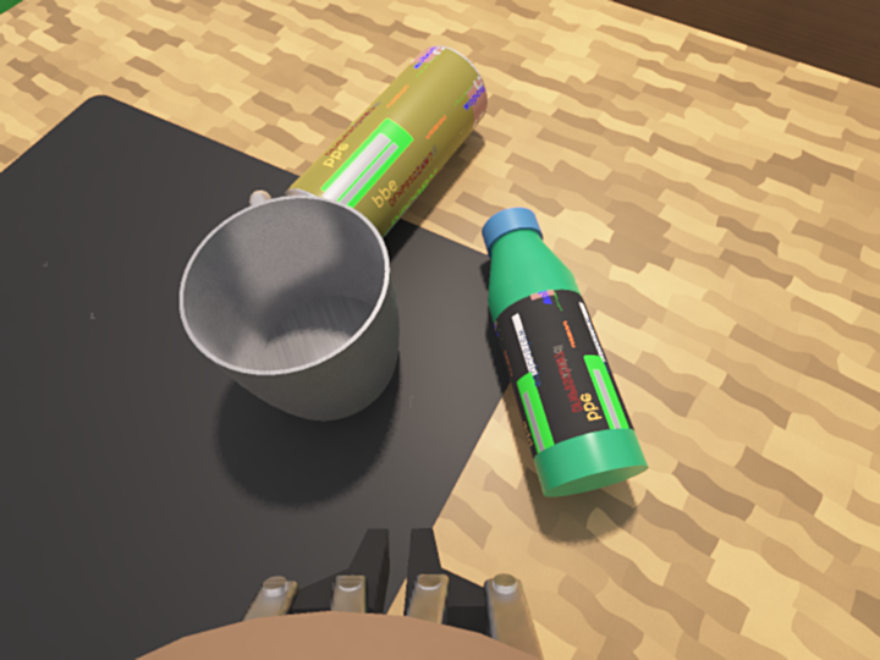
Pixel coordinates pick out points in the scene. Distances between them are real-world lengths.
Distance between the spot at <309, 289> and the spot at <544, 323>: 127 mm
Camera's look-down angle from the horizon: 63°
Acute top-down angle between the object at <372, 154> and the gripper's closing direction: 56°
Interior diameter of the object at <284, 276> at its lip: 80 mm
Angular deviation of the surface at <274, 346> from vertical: 90°
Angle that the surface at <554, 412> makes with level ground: 33°
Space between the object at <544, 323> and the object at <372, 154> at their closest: 45 mm
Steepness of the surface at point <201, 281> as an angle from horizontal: 89°
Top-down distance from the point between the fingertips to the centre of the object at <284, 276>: 115 mm
